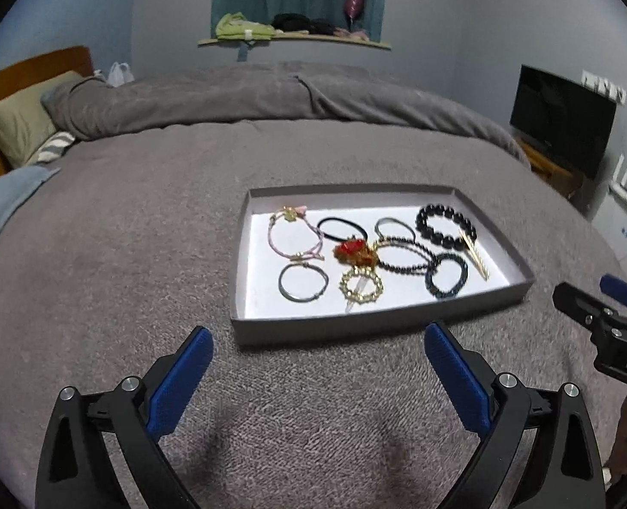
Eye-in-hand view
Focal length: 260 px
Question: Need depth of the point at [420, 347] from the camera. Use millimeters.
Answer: 190

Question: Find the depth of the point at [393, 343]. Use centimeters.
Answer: 19.5

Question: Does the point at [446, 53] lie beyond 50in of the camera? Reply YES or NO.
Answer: YES

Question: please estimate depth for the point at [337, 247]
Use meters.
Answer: 0.268

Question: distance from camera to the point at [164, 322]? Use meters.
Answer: 0.202

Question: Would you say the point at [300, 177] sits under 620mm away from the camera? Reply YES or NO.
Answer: YES

